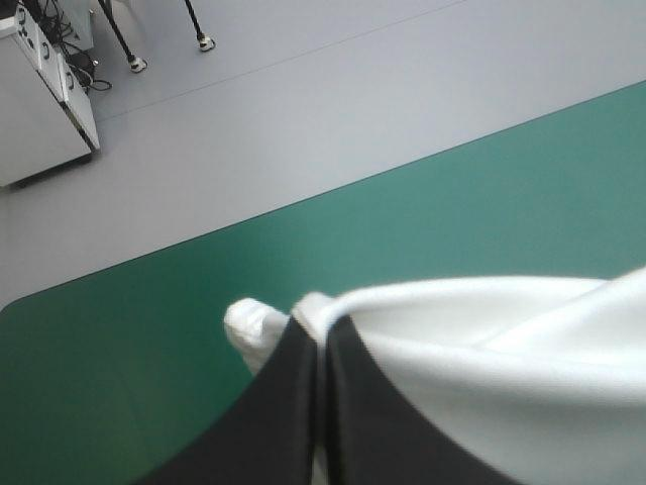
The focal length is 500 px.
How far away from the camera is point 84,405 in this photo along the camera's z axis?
1.802 ft

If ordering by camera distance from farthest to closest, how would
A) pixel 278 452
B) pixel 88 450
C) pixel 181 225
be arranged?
pixel 181 225 > pixel 88 450 > pixel 278 452

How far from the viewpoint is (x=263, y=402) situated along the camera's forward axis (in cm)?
7.9

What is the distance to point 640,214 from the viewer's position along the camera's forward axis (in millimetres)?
596

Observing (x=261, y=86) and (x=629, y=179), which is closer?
(x=629, y=179)

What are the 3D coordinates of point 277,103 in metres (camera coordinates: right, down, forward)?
(-0.175, -0.479, 2.093)

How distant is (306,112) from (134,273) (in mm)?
1465

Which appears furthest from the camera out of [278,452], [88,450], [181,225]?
[181,225]

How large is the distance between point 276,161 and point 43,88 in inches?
33.18

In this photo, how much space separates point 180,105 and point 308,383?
2.243 m

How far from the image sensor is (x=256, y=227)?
683 millimetres

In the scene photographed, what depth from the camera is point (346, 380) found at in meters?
0.086

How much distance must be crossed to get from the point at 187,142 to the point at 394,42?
3.353ft

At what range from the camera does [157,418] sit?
0.526 meters

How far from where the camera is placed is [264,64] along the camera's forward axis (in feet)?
7.513

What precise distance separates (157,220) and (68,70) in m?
0.824

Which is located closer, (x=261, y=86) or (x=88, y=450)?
(x=88, y=450)

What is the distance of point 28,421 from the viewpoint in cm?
54.8

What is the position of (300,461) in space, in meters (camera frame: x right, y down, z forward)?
(-0.002, 0.031, 0.064)

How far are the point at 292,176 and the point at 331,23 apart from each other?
100.9 centimetres

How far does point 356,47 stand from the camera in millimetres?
2265

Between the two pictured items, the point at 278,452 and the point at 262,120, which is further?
the point at 262,120

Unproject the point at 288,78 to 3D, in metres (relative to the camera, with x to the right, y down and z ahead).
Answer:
(-0.135, -0.611, 2.189)
